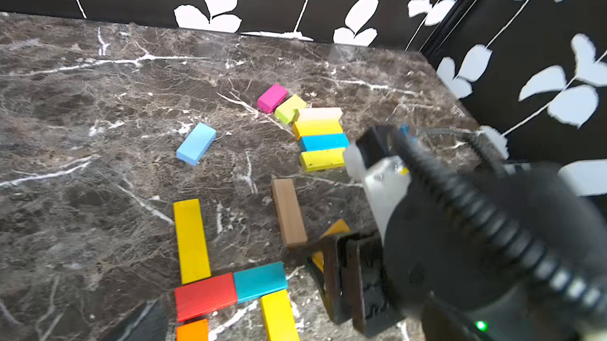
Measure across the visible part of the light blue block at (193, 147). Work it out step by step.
True span ≈ 6.2 cm
Opposite edges: (184, 161), (208, 126)
Span in the image = √((208 − 184)² + (161 − 126)²) = 42 px
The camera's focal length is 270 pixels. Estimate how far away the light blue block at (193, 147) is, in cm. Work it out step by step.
Distance = focal length × true span ÷ span in the image = 270 × 6.2 ÷ 42 = 39.9 cm
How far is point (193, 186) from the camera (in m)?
0.357
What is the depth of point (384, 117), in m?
0.579
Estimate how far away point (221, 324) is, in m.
0.283
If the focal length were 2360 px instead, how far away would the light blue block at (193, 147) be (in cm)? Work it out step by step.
Distance = focal length × true span ÷ span in the image = 2360 × 6.2 ÷ 42 = 348.4 cm
